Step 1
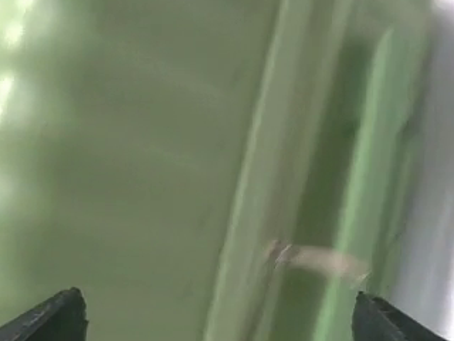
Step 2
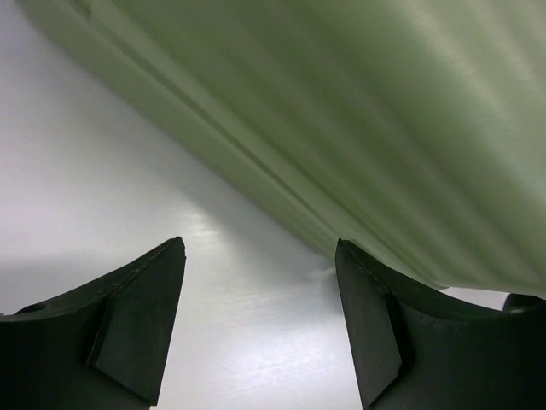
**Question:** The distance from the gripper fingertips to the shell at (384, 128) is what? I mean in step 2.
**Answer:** 7.7 cm.

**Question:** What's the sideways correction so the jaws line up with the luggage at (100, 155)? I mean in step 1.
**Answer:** 4.4 cm to the left.

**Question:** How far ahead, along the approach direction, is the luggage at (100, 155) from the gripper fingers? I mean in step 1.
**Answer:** 6.7 cm.

